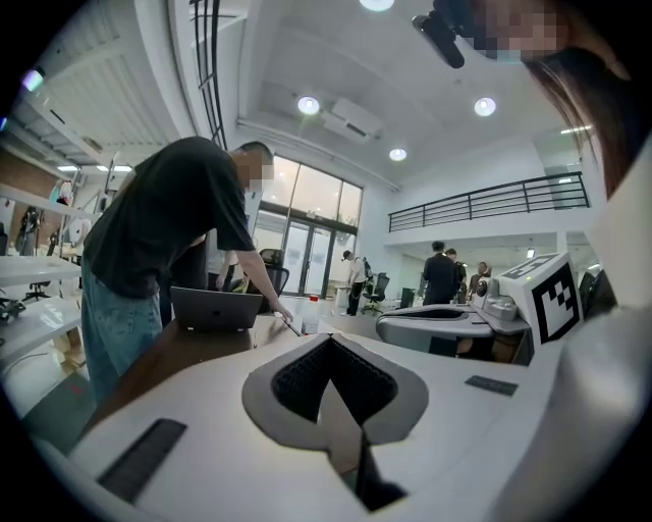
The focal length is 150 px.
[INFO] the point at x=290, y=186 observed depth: 4.2 m.
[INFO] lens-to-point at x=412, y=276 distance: 5.8 m.
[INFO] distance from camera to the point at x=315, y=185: 4.6 m.
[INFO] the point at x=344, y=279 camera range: 5.0 m.
